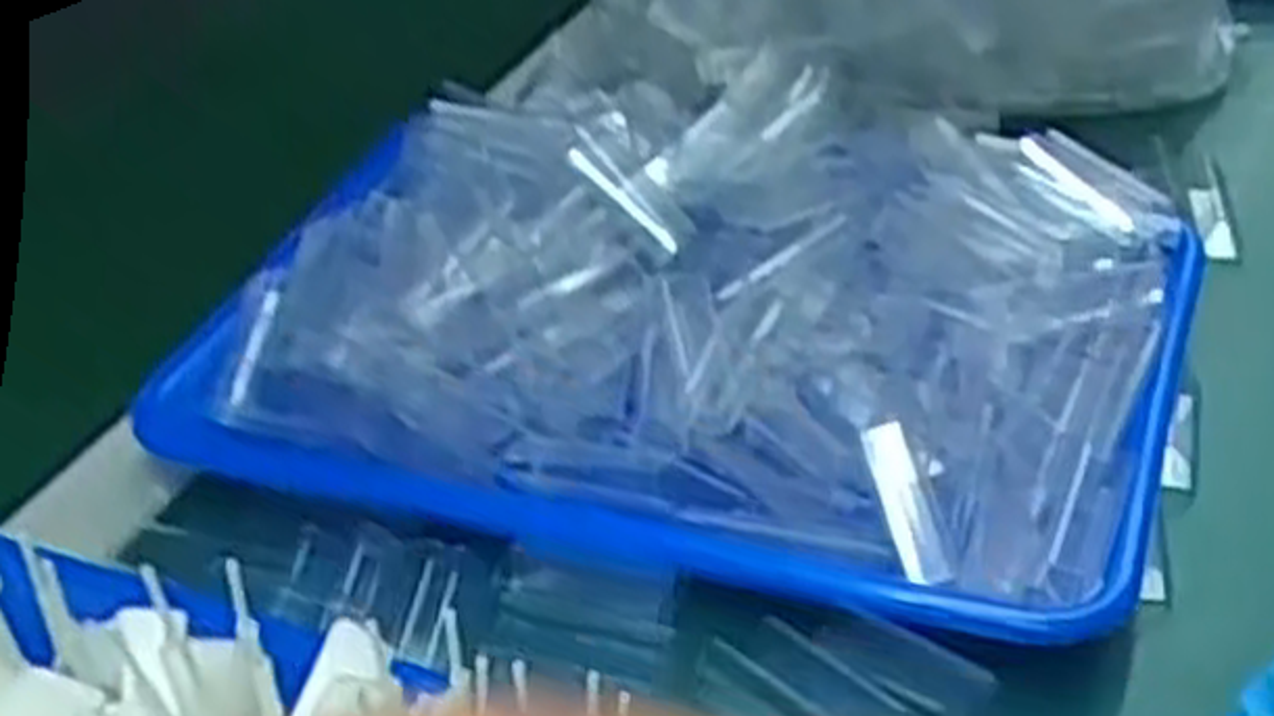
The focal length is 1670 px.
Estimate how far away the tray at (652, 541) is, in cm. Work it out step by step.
Opposite edges: (130, 421), (1187, 348)
Physical size: about 38.0 cm
Size in the image = sqrt((1187 - 130)^2 + (421 - 348)^2) = 1060 px
Distance from the camera = focal length * physical size / size in the image = 1670 * 38.0 / 1060 = 59.9 cm
